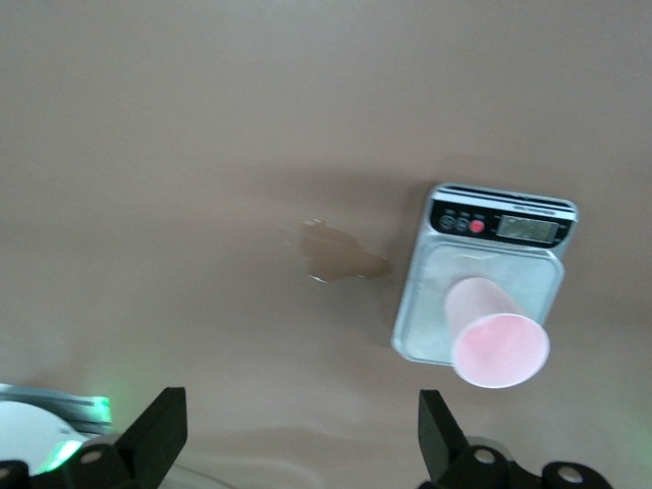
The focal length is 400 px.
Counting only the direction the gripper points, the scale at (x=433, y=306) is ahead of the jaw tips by 0.243 meters.
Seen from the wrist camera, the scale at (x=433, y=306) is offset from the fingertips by 0.118 meters to the right.
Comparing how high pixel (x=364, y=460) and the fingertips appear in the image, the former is lower.
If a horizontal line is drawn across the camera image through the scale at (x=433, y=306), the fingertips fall below it.
